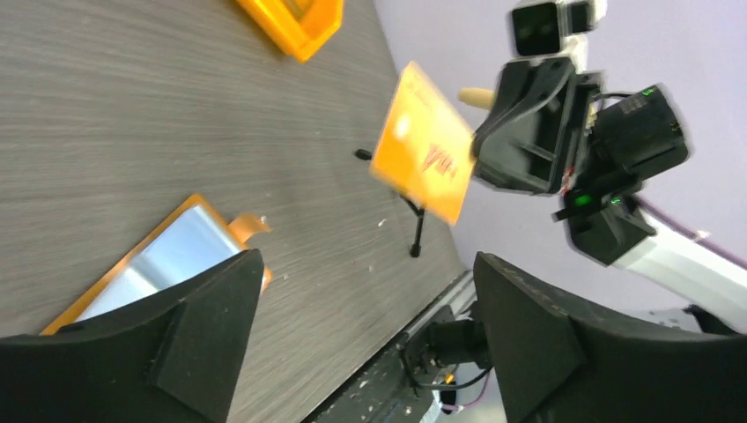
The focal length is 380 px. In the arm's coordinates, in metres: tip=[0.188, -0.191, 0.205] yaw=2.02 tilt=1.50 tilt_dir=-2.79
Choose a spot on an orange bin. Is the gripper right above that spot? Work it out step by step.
Orange bin: at (309, 26)
Where the gripper would land: (121, 336)
Gap right in the image ≈ 0.073 m
Gap up in the image ≈ 0.410 m
Image right, in the arm's axes = (cos(yaw), sin(yaw)) = (cos(2.02), sin(2.02)) = (-0.434, 0.901)
Image up, in the arm's axes = (-sin(yaw), cos(yaw)) = (-0.901, -0.434)
Move = gap right · image right + gap up · image up = 0.073 · (-0.434, 0.901) + 0.410 · (-0.901, -0.434) = (-0.401, -0.112) m
Goal = tip + move = (0.188, -0.191) + (-0.401, -0.112) = (-0.213, -0.303) m
Length of the move = √((-0.401)² + (-0.112)²) = 0.416 m
Lined up (within 0.02 m)? 0.416 ≥ 0.02, so no
